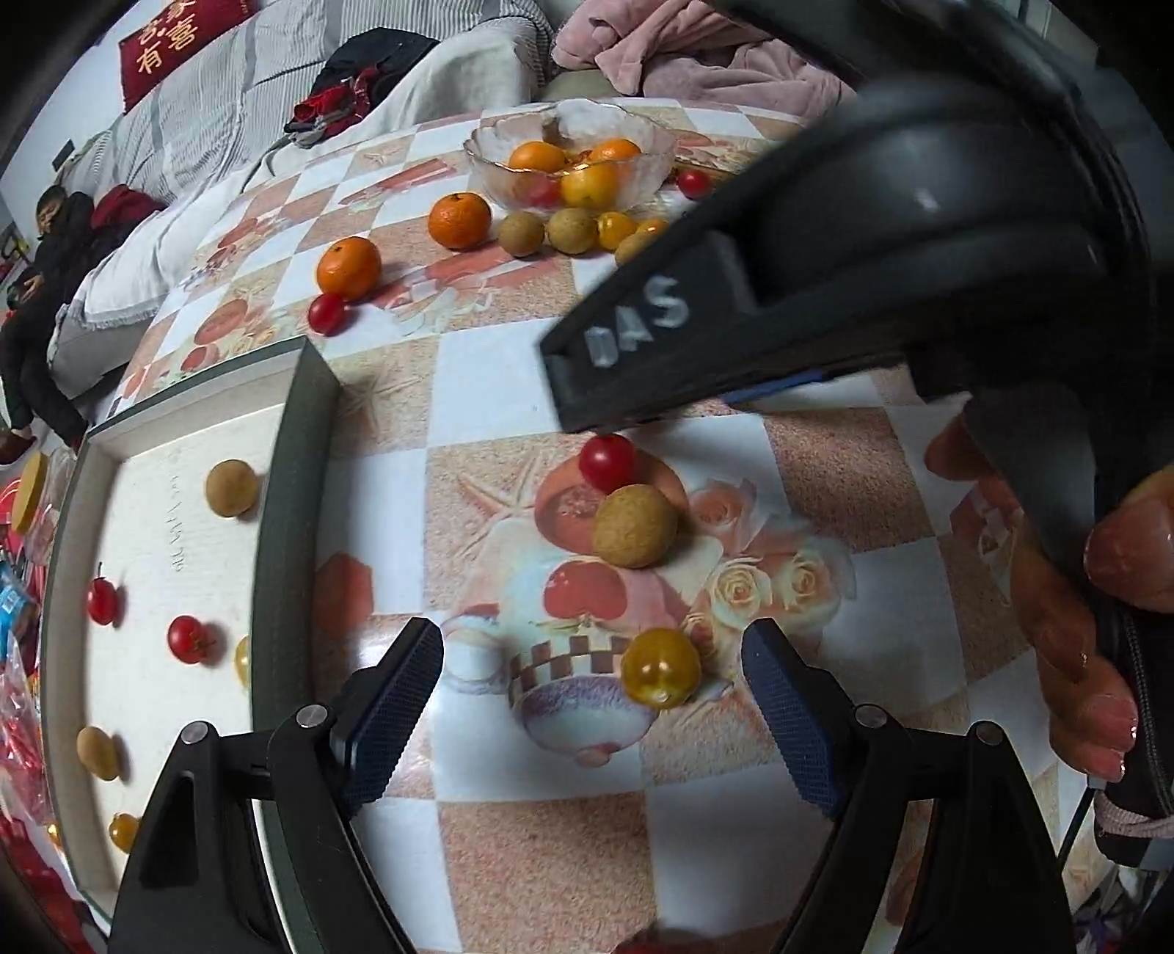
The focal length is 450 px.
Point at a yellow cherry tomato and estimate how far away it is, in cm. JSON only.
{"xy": [617, 227], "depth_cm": 20.3}
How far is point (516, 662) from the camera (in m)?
0.135
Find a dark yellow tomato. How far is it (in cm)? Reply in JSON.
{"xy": [662, 664], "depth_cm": 11.5}
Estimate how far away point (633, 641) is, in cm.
12.4
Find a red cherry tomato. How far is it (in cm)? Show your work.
Position in the image: (609, 455)
Edge pixels: (579, 464), (635, 464)
Apparent size = 635 - 579 = 56 px
Actual size: about 1.8 cm
Distance = focal length * actual size / apparent size = 450 * 1.8 / 56 = 14.5 cm
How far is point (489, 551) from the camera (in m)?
0.150
